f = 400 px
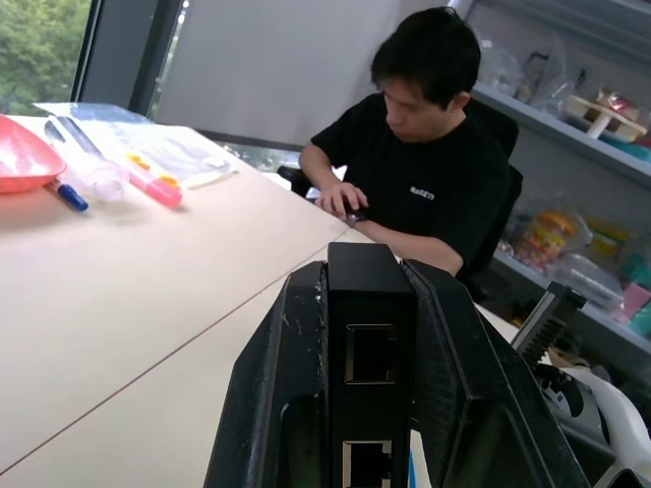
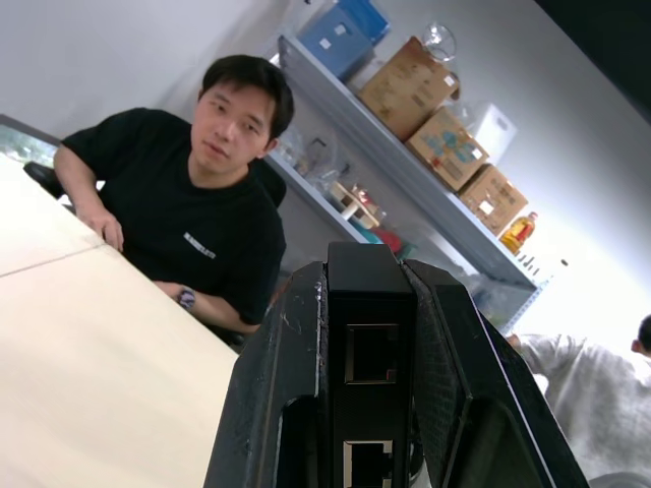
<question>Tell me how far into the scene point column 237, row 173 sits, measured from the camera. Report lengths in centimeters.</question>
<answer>About 93.9 cm.</answer>
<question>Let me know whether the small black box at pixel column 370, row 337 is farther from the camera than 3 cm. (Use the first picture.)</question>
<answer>Yep.</answer>
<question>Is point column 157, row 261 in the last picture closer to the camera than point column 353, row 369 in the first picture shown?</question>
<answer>Nope.</answer>
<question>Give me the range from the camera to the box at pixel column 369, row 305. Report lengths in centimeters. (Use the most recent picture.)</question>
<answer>About 8.1 cm.</answer>
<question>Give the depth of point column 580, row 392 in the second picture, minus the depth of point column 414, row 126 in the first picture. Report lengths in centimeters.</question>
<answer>50.7 cm.</answer>
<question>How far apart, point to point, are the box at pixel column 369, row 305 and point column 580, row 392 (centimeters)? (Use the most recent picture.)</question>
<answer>About 165.8 cm.</answer>
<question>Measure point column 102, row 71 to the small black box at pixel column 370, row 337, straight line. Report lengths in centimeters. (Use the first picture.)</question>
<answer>About 83.0 cm.</answer>
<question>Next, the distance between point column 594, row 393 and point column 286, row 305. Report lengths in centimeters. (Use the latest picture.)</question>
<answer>About 167.5 cm.</answer>
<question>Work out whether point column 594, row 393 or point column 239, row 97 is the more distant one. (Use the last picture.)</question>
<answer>Point column 594, row 393.</answer>
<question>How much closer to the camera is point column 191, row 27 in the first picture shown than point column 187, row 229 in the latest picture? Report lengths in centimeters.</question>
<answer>13.6 cm.</answer>
